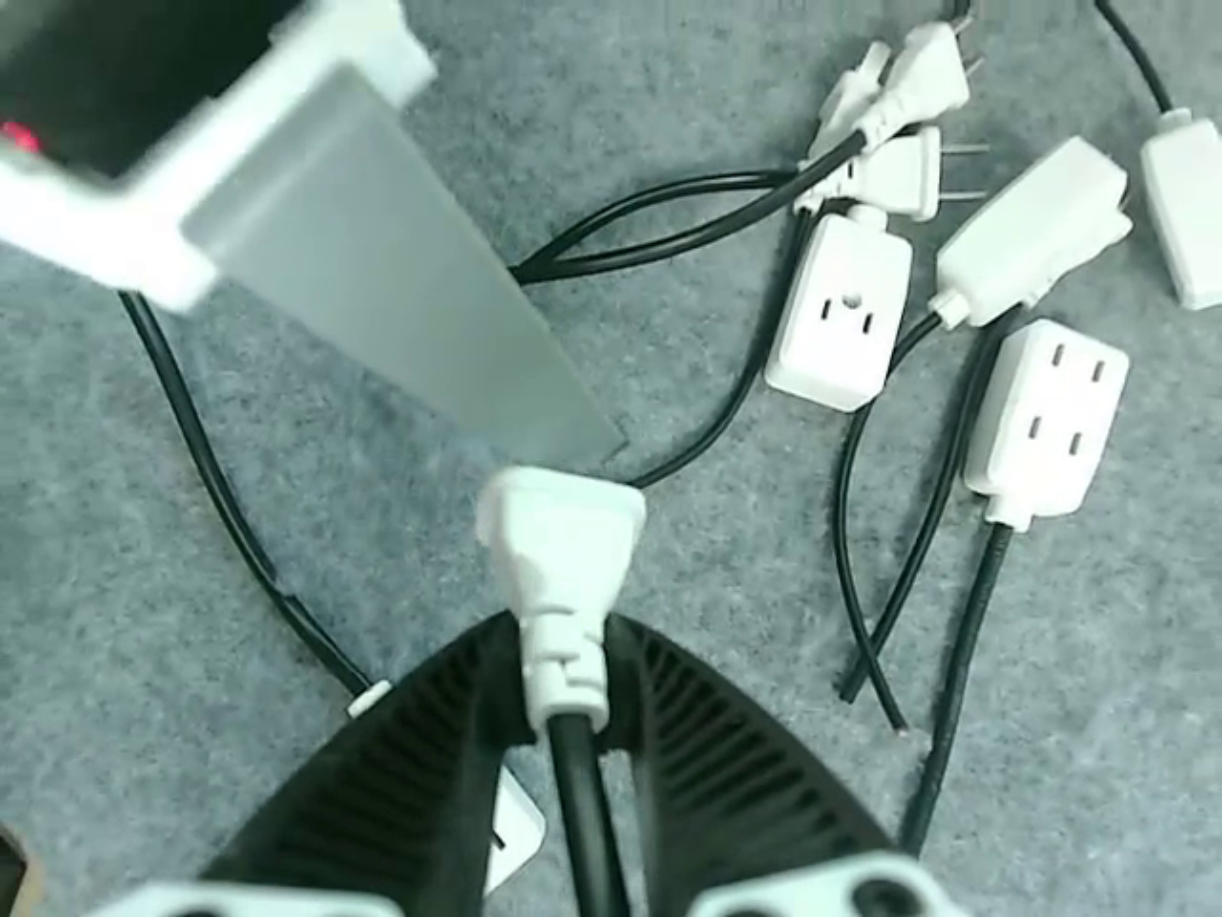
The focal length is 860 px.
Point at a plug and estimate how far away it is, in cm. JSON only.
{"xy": [1051, 402], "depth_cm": 23.3}
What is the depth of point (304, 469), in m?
0.23
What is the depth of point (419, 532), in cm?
23.1
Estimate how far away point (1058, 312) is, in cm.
25.9
